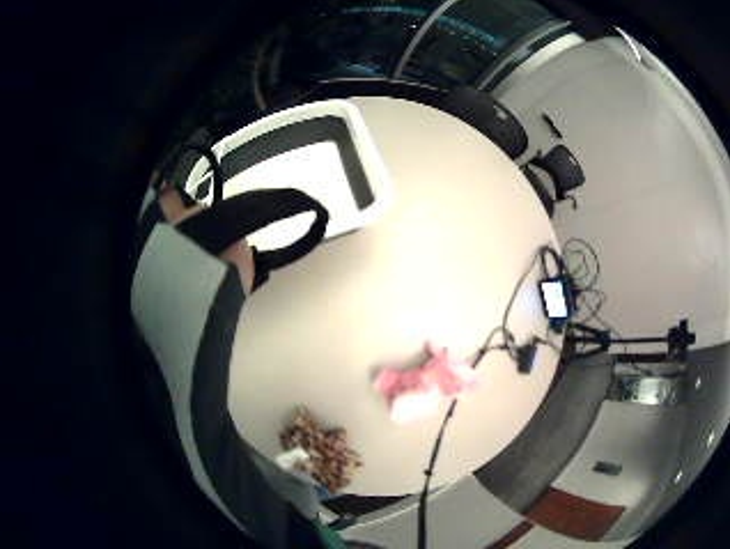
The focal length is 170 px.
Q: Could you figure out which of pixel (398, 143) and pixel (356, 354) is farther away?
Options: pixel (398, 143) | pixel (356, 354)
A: pixel (398, 143)
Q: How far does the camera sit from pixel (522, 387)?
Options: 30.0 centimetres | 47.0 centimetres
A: 30.0 centimetres
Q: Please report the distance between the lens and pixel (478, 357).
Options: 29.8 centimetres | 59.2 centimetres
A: 29.8 centimetres
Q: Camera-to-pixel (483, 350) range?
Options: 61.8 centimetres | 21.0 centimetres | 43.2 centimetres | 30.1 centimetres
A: 30.1 centimetres
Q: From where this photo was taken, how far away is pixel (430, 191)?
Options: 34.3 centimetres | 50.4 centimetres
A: 34.3 centimetres
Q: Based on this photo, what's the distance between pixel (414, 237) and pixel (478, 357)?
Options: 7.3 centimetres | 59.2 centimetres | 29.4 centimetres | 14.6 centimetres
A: 29.4 centimetres
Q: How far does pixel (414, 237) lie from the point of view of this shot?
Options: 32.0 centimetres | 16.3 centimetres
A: 32.0 centimetres
